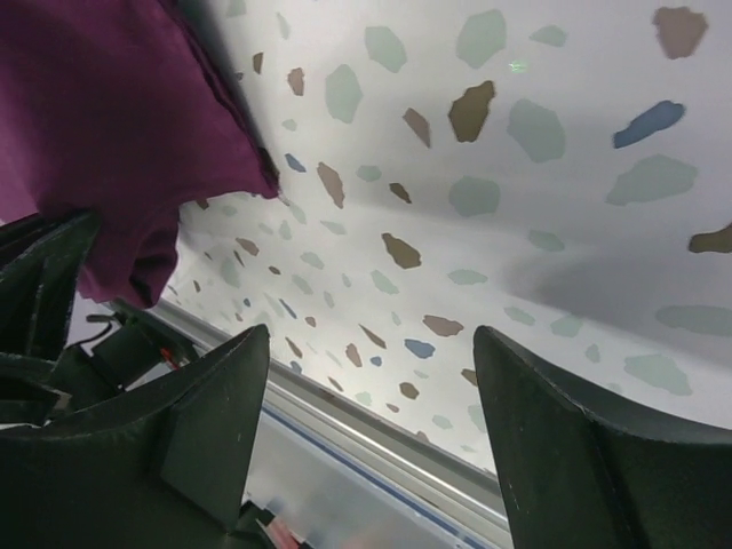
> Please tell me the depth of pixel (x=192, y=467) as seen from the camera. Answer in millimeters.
Estimated at 86 millimetres.
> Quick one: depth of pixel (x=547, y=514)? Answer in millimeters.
It's 86 millimetres away.
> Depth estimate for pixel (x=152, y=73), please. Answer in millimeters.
186 millimetres from the camera.
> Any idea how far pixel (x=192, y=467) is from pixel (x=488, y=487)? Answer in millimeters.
They're about 225 millimetres apart.
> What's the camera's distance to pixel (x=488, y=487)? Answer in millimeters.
It's roughly 267 millimetres from the lens.
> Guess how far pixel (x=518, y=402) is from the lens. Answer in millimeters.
103 millimetres, roughly.
